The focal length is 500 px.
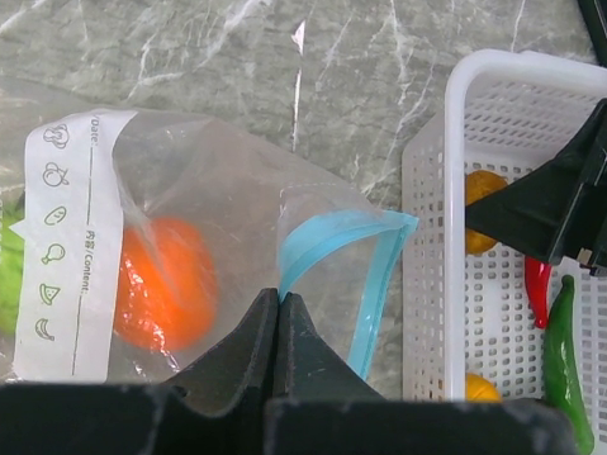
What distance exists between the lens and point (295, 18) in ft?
1.215

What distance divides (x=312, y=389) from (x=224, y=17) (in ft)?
1.067

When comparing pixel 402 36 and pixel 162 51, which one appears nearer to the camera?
pixel 162 51

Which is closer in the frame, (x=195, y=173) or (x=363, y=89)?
(x=195, y=173)

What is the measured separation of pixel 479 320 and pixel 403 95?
0.200 metres

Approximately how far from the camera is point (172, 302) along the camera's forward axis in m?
0.269

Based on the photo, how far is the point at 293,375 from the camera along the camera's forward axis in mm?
83

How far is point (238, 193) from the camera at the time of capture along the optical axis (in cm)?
34.4

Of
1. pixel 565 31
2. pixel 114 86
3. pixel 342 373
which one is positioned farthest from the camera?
pixel 565 31

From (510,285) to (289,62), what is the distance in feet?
0.877

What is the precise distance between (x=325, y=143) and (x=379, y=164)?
0.163ft

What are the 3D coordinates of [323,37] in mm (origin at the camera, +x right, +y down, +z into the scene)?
(15, -144, 379)

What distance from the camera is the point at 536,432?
0.032 meters

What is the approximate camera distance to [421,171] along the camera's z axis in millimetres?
354

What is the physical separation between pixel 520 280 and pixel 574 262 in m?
0.068

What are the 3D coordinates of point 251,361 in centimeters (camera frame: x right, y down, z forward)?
(-0.9, 2.5, 9.0)

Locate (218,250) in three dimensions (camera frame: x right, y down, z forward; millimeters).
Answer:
(-56, 15, 326)

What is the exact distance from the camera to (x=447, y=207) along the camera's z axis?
0.949ft

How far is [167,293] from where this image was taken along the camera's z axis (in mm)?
267

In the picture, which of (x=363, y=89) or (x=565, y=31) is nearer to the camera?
(x=363, y=89)

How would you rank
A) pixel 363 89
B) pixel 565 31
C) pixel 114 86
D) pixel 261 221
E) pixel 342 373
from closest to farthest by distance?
pixel 342 373 < pixel 114 86 < pixel 261 221 < pixel 363 89 < pixel 565 31

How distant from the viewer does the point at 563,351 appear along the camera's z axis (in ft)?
1.409

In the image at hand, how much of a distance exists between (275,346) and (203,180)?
24.3 cm
